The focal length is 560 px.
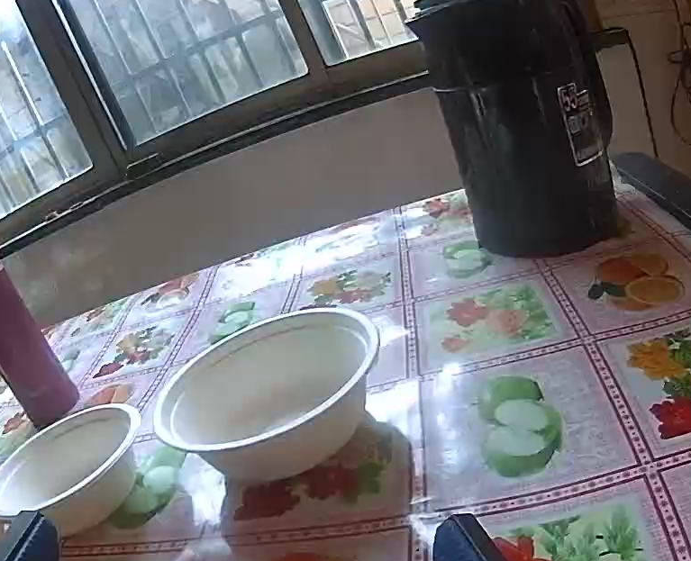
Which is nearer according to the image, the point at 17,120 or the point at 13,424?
the point at 13,424

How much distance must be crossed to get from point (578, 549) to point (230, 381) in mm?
263

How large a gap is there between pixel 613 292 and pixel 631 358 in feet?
0.292

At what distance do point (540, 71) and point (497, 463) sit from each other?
313mm

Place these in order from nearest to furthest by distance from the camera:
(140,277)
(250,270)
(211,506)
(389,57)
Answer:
1. (211,506)
2. (250,270)
3. (389,57)
4. (140,277)

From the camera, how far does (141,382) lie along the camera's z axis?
1.686 ft

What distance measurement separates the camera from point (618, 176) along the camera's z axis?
598 millimetres

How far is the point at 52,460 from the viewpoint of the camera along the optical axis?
0.375 m

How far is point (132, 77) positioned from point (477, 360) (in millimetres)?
1437

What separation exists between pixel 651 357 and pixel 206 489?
29.9 centimetres

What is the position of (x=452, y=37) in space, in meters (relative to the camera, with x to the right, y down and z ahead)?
(0.095, -0.202, 0.426)

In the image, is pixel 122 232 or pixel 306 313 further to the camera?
pixel 122 232

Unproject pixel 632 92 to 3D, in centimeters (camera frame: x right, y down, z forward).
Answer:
(75.0, -50.0, 123.5)

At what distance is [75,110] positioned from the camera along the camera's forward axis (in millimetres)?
1383

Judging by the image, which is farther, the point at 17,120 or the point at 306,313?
the point at 17,120

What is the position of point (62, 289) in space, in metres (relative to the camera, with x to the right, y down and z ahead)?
(-0.811, 0.008, 1.460)

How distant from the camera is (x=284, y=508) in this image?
297 millimetres

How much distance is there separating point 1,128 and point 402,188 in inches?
48.15

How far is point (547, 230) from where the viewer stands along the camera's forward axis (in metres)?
0.470

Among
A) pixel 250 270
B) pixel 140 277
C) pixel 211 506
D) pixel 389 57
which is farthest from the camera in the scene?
pixel 140 277

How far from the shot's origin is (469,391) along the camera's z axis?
13.58 inches

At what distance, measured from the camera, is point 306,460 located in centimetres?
29.9

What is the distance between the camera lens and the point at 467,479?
27.8 cm
